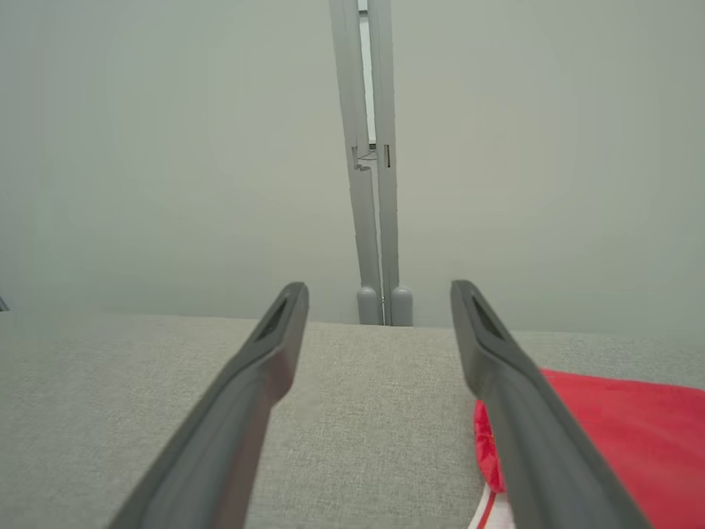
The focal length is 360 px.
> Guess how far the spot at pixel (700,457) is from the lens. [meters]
The depth is 0.19m.
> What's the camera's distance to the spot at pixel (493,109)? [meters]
Close to 0.50m.
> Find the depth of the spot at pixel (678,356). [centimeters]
Roughly 32cm.
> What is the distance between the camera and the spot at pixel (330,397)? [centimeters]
Somewhere near 31cm.
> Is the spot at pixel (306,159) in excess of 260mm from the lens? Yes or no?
Yes.
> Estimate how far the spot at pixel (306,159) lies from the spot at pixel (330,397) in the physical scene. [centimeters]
The distance is about 40cm.
